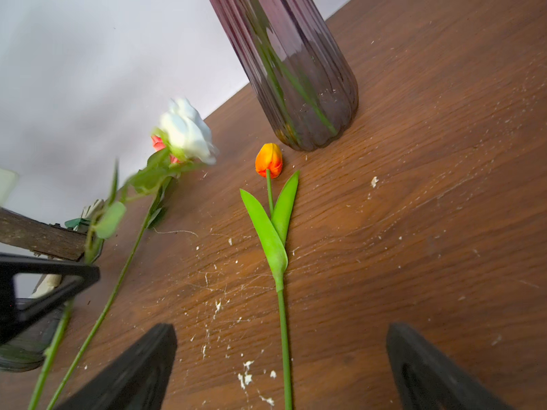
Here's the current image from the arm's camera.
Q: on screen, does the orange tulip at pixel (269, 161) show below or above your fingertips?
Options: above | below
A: above
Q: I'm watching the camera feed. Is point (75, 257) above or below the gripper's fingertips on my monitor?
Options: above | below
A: above
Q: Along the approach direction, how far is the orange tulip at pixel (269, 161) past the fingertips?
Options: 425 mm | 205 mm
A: 205 mm
